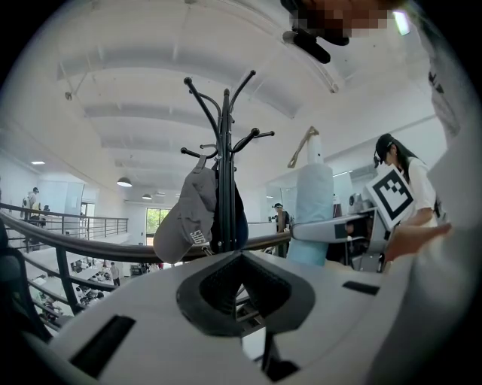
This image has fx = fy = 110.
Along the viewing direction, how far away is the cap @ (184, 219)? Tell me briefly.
22.2 cm, roughly.
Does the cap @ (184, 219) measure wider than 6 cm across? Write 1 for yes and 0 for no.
1
